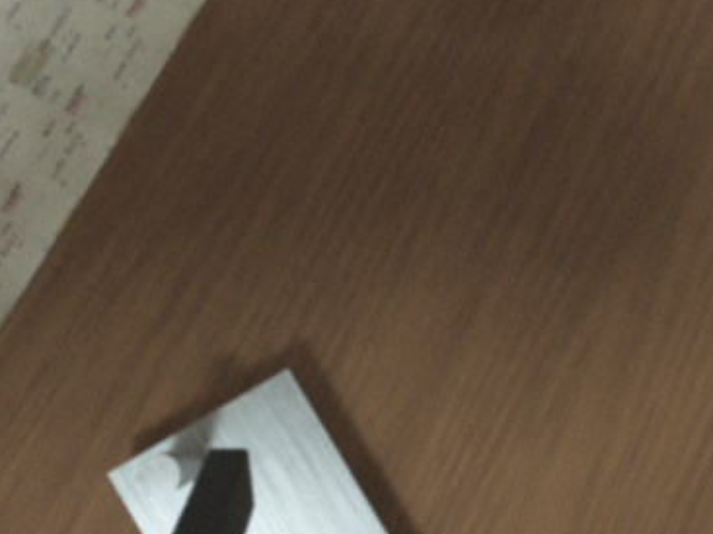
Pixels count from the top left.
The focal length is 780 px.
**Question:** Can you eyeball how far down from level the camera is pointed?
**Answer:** 78°

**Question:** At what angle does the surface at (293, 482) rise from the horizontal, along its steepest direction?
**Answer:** 0°

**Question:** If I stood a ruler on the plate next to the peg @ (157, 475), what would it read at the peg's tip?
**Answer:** 2 inches

